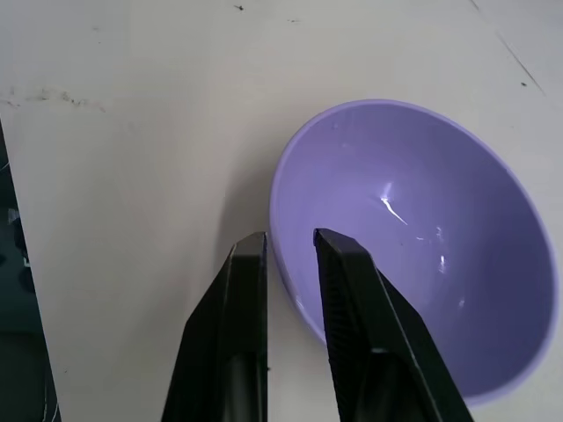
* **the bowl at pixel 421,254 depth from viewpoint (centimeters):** 19
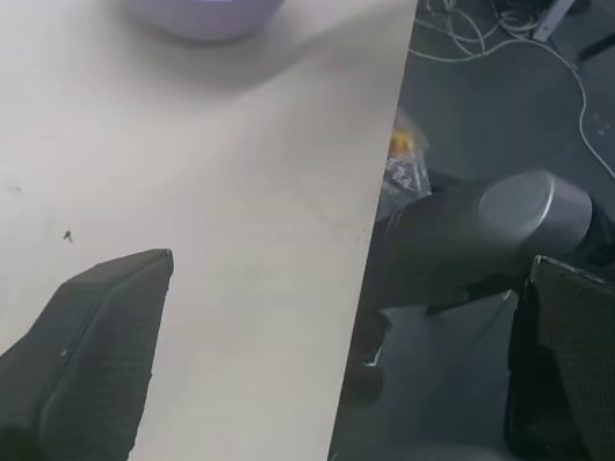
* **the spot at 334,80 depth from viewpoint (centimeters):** 35
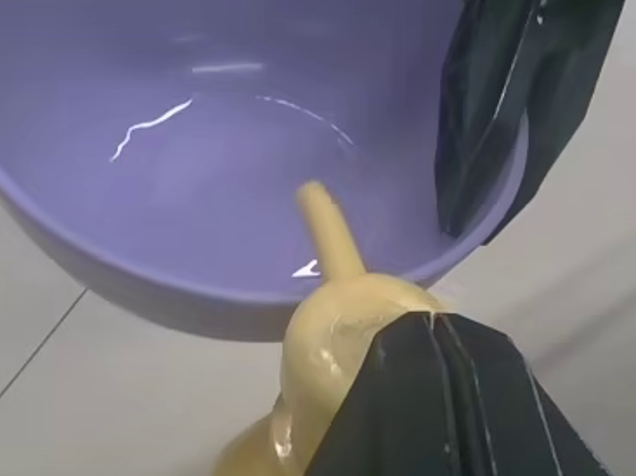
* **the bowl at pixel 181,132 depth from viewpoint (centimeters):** 21
